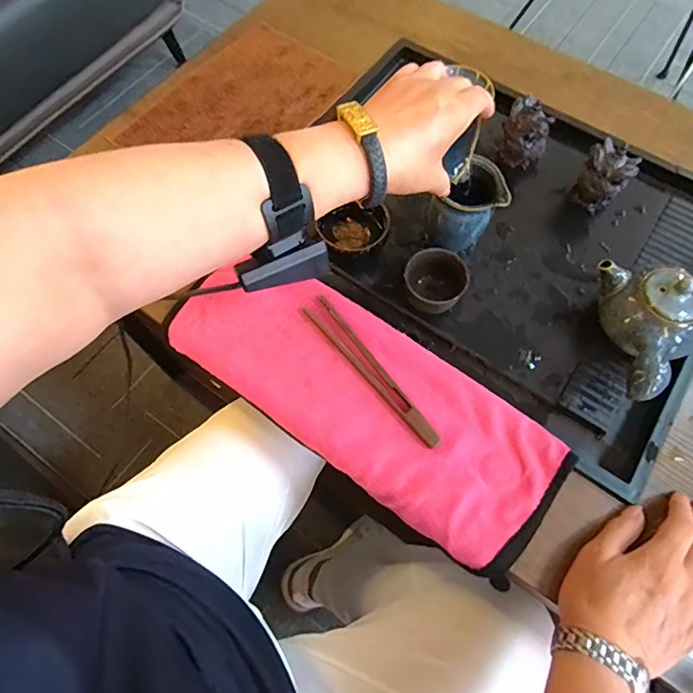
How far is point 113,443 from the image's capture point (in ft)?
3.086

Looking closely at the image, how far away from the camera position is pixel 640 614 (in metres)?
0.336

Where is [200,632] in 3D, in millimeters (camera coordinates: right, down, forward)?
(-103, 203, 335)

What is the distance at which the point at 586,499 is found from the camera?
0.403m

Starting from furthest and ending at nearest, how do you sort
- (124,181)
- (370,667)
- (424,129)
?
(370,667) → (424,129) → (124,181)

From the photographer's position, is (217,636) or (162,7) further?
(162,7)

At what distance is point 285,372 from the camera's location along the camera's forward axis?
0.443 meters

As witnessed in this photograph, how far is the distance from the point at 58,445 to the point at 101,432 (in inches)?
3.18

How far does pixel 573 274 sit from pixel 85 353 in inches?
37.58

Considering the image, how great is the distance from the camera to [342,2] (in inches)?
26.59

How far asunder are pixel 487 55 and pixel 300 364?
50.5cm

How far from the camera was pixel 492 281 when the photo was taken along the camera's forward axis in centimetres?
50.0

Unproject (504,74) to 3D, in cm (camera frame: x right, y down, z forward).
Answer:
(20.8, -35.8, 62.2)

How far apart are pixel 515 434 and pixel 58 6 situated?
121.3cm

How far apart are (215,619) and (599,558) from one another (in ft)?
0.971

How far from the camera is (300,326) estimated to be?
0.459m

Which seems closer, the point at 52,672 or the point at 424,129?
the point at 52,672

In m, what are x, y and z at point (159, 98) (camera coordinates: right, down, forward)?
(-0.228, -0.301, 0.575)

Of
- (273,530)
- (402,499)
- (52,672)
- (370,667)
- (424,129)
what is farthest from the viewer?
(273,530)

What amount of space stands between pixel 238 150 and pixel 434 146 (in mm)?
147

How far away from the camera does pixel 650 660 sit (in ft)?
1.103

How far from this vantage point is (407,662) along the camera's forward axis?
1.464ft

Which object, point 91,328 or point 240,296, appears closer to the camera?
point 91,328
